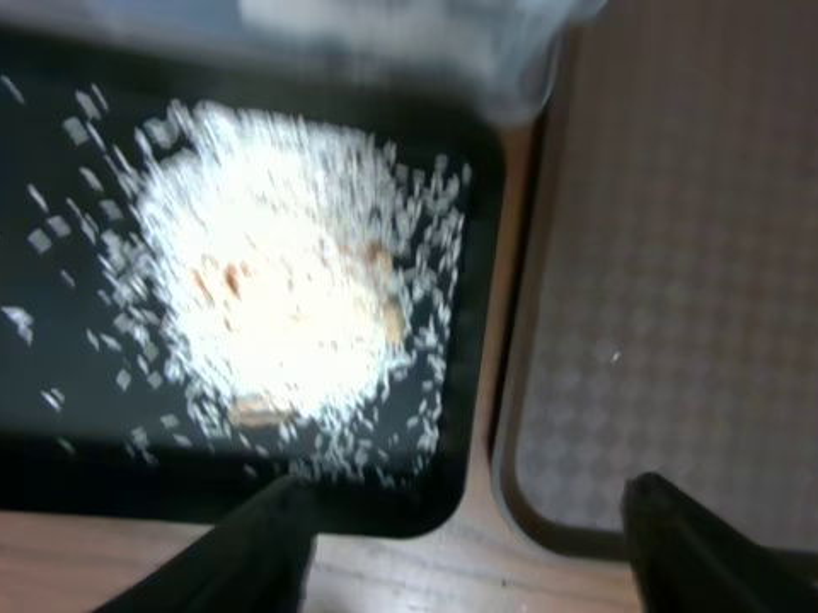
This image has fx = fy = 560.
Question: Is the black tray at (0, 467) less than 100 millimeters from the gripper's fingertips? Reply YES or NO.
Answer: NO

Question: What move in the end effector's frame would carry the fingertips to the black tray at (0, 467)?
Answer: left: 200 millimeters / down: 94 millimeters / forward: 111 millimeters

